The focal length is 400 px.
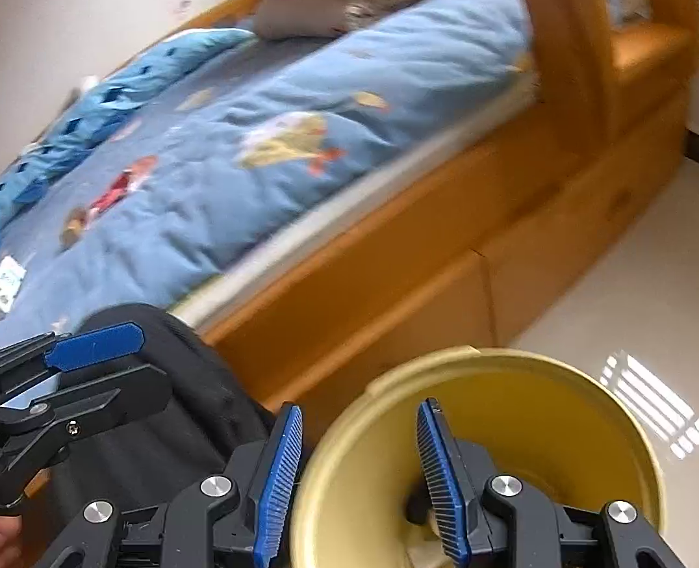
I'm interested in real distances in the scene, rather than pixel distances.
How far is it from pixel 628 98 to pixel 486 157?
30.8 centimetres

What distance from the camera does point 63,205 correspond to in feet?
2.594

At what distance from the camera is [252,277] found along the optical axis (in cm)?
35.4

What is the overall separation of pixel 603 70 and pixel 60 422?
0.484 m

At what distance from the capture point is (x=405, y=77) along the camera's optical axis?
0.394 metres

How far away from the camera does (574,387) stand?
27.3 cm

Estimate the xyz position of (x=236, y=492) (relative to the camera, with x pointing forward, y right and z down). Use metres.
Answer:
(0.076, -0.025, 0.045)

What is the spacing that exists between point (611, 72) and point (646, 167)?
0.384 metres

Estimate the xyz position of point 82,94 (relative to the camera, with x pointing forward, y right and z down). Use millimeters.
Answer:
(1057, -938, -686)

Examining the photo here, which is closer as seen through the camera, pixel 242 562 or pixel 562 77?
pixel 242 562

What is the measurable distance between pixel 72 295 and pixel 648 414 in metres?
0.791

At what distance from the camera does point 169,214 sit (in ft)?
1.368

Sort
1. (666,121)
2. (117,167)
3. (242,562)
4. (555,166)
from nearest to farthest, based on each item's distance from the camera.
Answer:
(242,562)
(555,166)
(666,121)
(117,167)

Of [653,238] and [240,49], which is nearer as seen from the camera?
[653,238]

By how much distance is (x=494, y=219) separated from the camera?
1.432 feet

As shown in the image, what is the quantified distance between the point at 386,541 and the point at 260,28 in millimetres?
1180

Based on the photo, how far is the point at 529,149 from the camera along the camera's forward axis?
408 mm

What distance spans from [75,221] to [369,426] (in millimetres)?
545

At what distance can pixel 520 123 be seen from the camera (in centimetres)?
39.7

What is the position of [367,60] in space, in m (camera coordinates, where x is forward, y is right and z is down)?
(0.475, 0.023, -0.301)

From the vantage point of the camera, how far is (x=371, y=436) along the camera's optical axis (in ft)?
1.094

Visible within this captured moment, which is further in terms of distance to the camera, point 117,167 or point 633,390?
point 117,167

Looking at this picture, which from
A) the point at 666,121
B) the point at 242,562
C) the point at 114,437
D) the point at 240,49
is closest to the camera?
the point at 242,562
